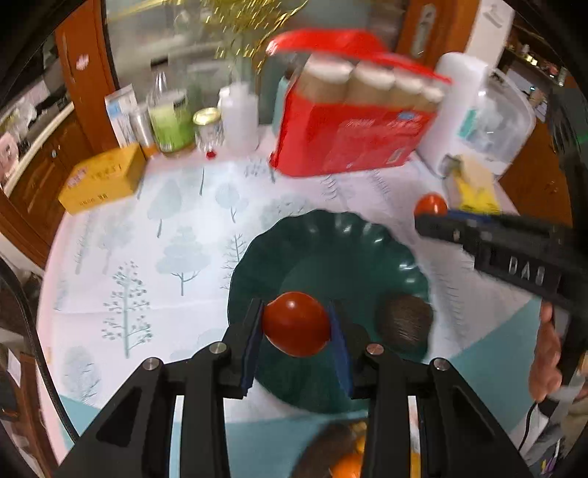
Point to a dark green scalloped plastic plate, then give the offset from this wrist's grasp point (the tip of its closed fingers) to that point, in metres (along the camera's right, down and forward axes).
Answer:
[330, 239], offset (0.049, -0.048, 0.157)

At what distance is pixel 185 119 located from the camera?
1.024ft

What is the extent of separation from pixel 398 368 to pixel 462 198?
402 millimetres

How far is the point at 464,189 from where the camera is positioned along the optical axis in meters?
0.33

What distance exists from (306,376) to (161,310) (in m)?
0.18

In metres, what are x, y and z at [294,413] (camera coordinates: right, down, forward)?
(0.002, 0.172, 0.191)

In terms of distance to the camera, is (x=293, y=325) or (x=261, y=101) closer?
(x=293, y=325)

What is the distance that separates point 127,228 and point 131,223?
0.01 m

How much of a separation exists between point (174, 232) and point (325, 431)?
0.31 m

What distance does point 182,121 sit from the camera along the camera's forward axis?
31.0 centimetres

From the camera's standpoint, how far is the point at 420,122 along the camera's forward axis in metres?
0.29

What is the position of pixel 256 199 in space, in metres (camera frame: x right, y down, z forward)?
(-0.054, -0.073, 0.325)

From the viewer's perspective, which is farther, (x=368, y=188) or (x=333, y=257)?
(x=368, y=188)

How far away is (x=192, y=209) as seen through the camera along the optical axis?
1.006 ft

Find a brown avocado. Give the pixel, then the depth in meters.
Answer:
[403, 323], 0.196 meters

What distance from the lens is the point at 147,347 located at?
0.21 metres

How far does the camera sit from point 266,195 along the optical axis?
1.087 ft

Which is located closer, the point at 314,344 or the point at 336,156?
the point at 314,344

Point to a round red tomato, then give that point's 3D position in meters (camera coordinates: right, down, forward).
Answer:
(296, 323), at (0.002, 0.035, 0.102)

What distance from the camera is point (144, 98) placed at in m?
0.30
